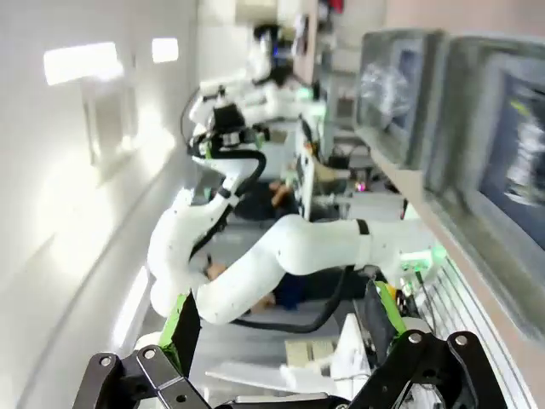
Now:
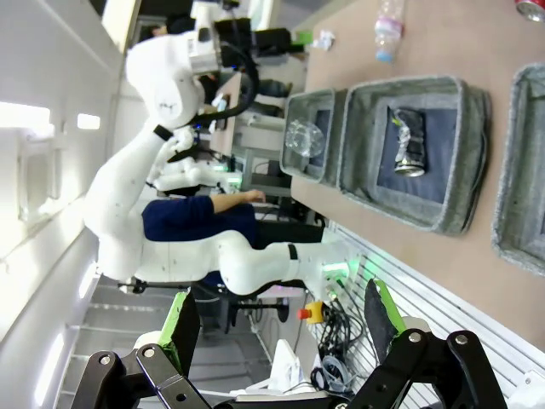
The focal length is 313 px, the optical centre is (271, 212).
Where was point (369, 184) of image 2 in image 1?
[467, 183]
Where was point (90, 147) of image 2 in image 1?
[170, 78]
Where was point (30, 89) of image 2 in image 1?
[89, 35]
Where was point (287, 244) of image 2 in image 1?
[357, 223]
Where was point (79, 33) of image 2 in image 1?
out of view
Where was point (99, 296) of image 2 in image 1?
hidden
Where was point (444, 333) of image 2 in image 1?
[516, 388]
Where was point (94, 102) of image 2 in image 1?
[169, 33]
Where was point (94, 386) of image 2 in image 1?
on the gripper
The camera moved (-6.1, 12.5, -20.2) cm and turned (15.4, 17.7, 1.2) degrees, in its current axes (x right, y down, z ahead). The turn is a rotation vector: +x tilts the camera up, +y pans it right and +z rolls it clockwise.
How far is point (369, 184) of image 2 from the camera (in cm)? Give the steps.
In image 1: (467, 183)
Lens distortion: too large to triangulate
Depth: about 62.2 cm
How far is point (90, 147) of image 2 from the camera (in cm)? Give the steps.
In image 1: (170, 78)
Lens distortion: too large to triangulate
Depth: about 388.4 cm
